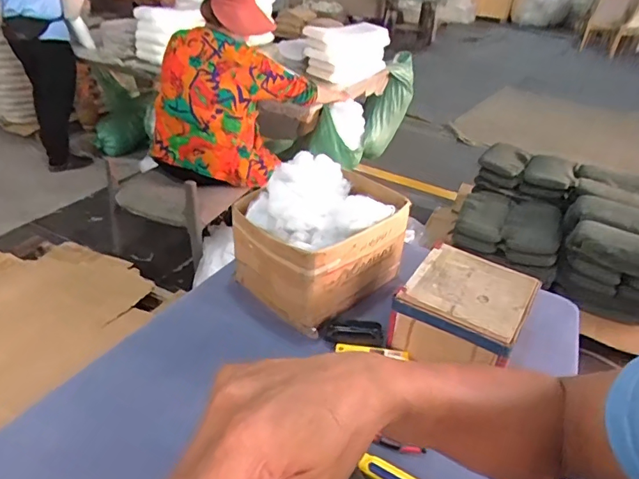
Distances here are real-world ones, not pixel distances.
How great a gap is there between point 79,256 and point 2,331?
1.478ft

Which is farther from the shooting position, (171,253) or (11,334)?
(171,253)

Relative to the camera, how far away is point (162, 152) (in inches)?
84.10

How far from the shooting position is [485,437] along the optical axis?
316 millimetres

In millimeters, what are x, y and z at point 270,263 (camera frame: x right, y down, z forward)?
(-94, 46, 914)

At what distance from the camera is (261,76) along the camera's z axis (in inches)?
77.65

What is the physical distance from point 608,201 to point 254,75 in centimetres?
160.0

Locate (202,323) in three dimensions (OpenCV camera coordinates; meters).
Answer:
(-0.226, 0.162, 0.917)

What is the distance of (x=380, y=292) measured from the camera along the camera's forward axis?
3.386 ft

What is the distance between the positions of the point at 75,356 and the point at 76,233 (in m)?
1.003

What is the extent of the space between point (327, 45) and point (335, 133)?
46.3 cm

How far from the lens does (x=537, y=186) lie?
7.293 ft

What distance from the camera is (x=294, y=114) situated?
2280 millimetres

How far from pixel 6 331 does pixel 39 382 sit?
1.059ft

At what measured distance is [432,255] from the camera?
3.086 ft

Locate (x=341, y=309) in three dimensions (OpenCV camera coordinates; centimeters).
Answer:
(4.4, 14.1, 95.9)

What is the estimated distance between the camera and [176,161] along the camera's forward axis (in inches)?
83.77

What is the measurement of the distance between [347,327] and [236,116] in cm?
133.5

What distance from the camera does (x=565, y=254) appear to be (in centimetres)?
191.7

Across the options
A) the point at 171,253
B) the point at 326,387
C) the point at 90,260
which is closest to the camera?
the point at 326,387

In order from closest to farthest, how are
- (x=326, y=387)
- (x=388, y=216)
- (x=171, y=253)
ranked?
(x=326, y=387) < (x=388, y=216) < (x=171, y=253)

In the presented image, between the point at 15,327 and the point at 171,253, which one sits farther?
the point at 171,253

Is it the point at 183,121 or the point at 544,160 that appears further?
the point at 544,160
